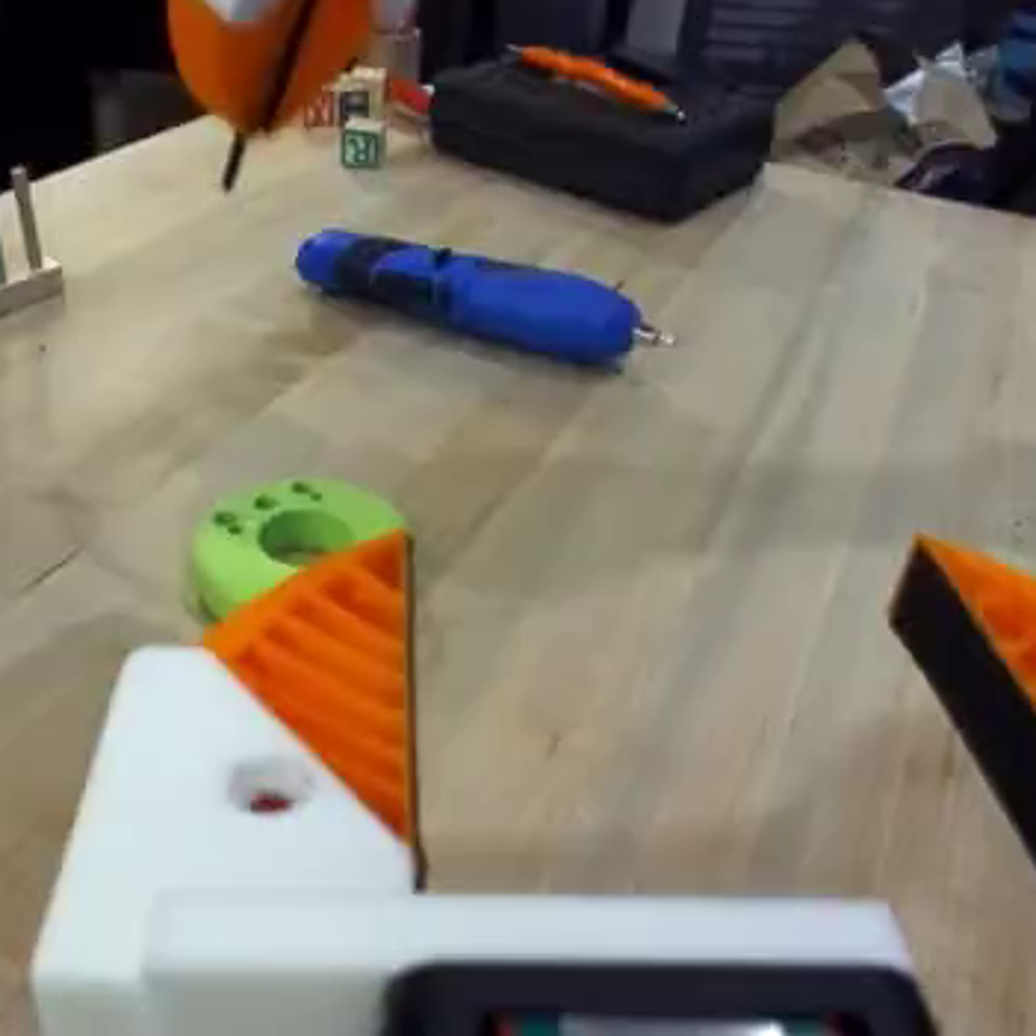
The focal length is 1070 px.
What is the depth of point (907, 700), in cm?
40.3
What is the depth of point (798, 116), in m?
1.46
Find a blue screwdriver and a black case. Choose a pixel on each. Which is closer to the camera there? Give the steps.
Blue screwdriver: pixel (544, 311), depth ≈ 57.9 cm
Black case: pixel (518, 122), depth ≈ 82.1 cm
Comparison: 57.9 < 82.1
Closer to the camera: blue screwdriver
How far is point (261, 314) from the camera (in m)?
0.63
